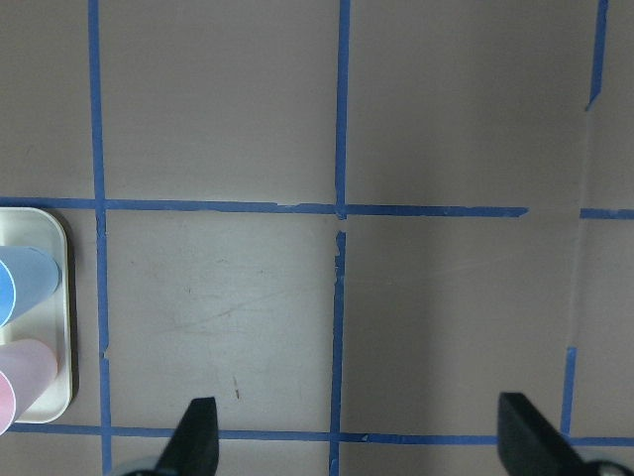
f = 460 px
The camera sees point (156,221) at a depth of 18.1 in.
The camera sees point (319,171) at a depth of 17.9 in.
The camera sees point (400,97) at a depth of 17.5 in.
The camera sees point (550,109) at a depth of 17.5 in.
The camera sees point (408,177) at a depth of 17.9 in.
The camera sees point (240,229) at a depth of 18.1 in.
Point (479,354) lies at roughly 18.6 in from the camera.
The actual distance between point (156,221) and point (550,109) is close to 15.9 in.
